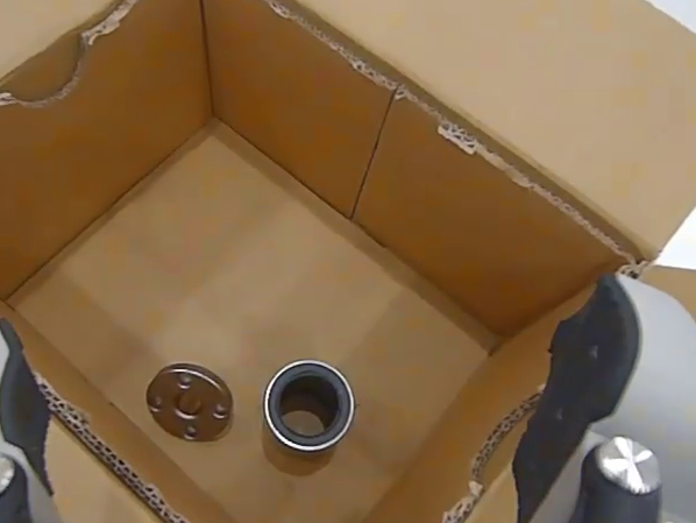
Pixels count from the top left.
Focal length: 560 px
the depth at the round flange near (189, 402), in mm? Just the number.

354

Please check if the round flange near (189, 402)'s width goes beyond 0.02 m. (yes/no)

Yes

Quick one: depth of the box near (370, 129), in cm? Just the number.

33.4

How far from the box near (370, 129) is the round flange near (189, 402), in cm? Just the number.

20.4

